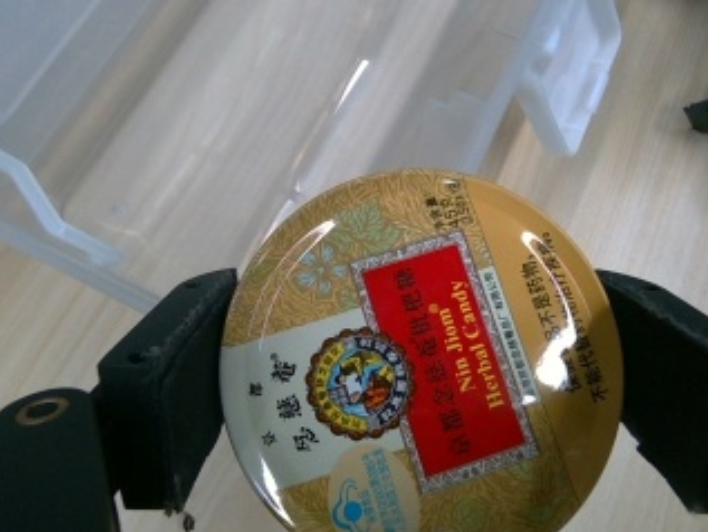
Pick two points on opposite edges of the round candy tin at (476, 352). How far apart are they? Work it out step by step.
Physical size ≈ 6.6 cm
Edge pixels: (224, 352), (619, 352)
Size in pixels = 619 - 224 = 395 px
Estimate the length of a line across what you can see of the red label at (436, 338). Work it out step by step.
Physical size ≈ 3.3 cm
Edge pixels: (411, 261), (475, 458)
Size in pixels = √((475 - 411)² + (458 - 261)²) = 207 px
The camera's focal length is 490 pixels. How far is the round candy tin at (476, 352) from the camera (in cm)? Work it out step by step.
Distance from the camera = focal length · physical size / size in pixels = 490 · 6.6 / 395 = 8.2 cm
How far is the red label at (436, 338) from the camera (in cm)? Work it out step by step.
Distance from the camera = focal length · physical size / size in pixels = 490 · 3.3 / 207 = 7.8 cm
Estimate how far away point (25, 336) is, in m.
0.229
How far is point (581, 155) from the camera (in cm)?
25.8
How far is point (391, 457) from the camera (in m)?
0.077
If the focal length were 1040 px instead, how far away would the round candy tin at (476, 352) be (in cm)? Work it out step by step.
Distance from the camera = focal length · physical size / size in pixels = 1040 · 6.6 / 395 = 17.4 cm
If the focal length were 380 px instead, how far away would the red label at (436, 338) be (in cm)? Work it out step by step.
Distance from the camera = focal length · physical size / size in pixels = 380 · 3.3 / 207 = 6.1 cm
